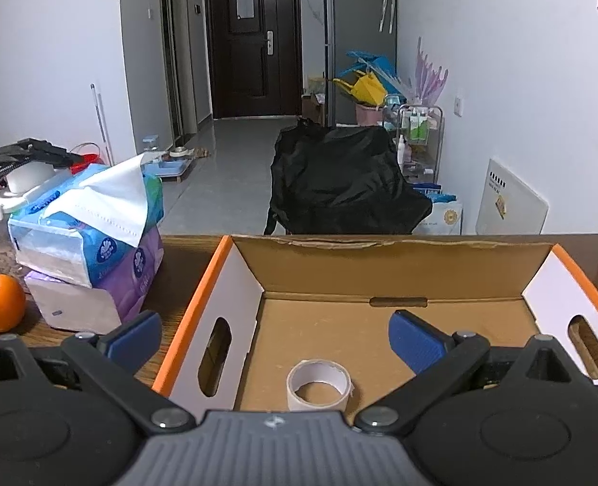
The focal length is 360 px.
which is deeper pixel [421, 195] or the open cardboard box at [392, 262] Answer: pixel [421, 195]
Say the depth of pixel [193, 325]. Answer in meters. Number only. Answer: 0.224
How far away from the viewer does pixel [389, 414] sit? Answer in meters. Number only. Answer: 0.063
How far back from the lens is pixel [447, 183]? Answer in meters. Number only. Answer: 1.751
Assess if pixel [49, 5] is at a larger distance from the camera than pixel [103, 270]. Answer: Yes.
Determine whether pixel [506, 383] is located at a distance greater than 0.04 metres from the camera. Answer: Yes.
